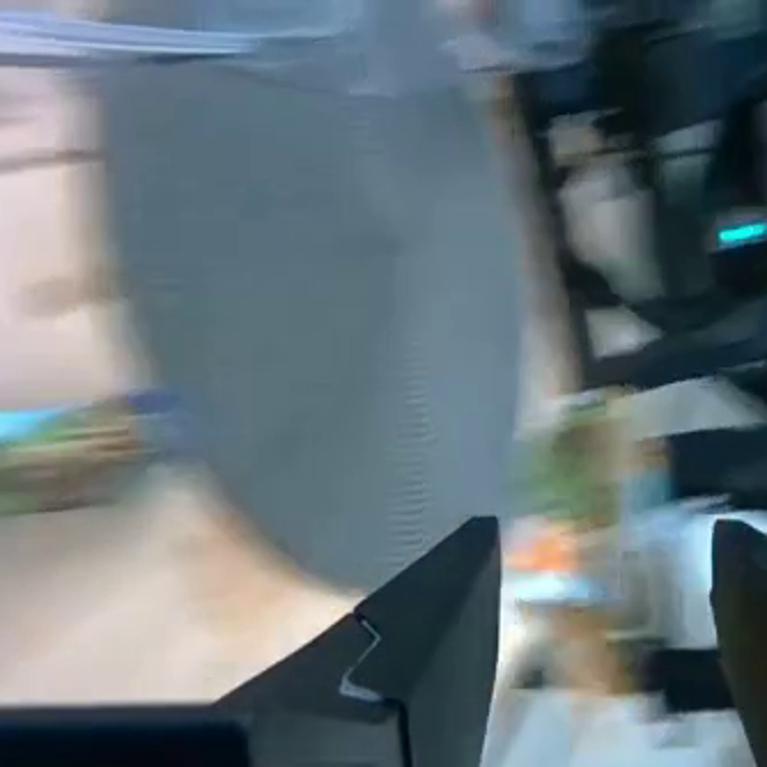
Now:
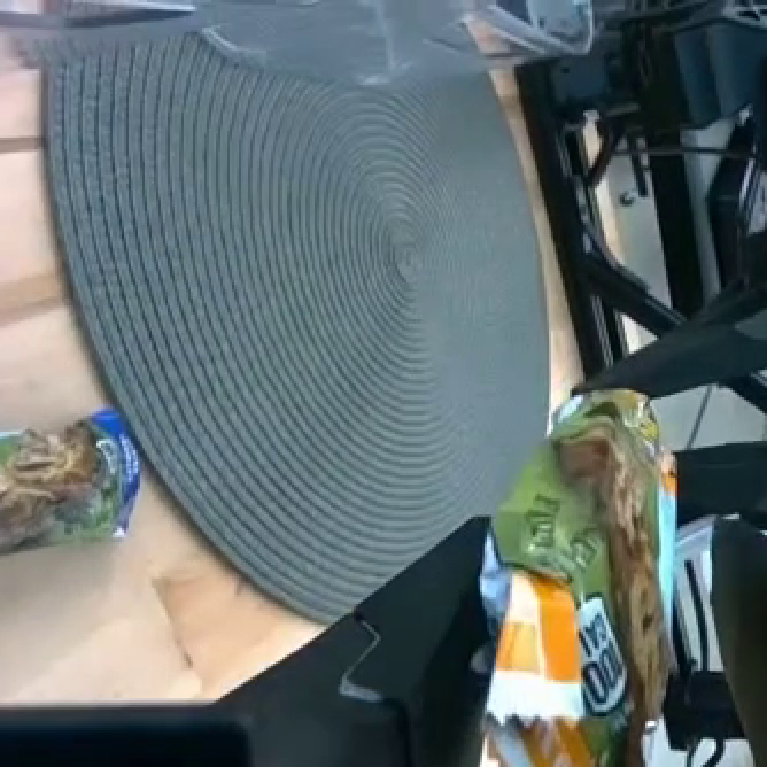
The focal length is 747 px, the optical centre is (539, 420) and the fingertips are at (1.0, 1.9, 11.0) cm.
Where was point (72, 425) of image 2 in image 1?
[118, 398]
